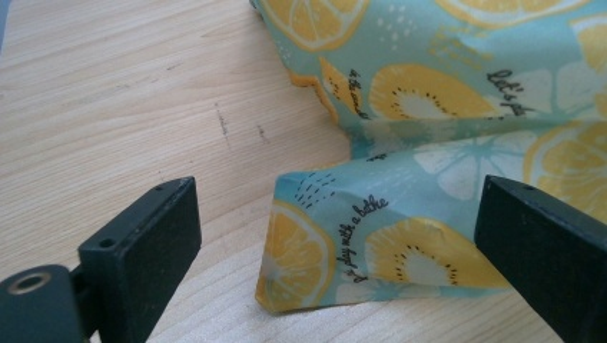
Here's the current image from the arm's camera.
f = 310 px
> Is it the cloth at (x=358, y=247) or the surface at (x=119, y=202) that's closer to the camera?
cloth at (x=358, y=247)
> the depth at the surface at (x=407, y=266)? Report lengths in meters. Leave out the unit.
0.122
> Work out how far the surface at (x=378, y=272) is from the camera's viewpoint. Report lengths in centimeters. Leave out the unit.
12.6
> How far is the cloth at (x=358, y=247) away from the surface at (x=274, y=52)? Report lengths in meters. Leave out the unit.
0.166
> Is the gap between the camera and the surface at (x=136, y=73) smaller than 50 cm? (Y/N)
Y.
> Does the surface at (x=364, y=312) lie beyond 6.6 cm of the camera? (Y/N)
Y.
